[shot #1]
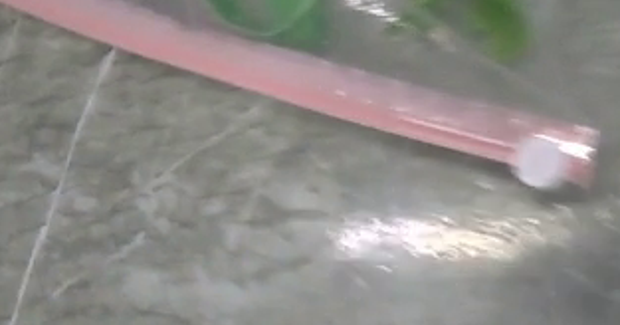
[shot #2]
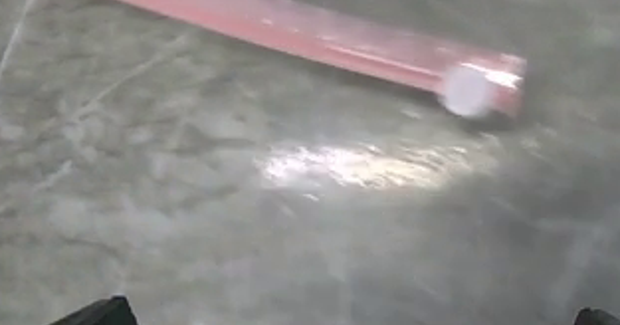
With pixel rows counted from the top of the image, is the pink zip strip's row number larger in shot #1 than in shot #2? yes
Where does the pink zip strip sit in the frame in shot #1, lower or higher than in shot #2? lower
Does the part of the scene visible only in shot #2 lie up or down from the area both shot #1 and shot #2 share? down
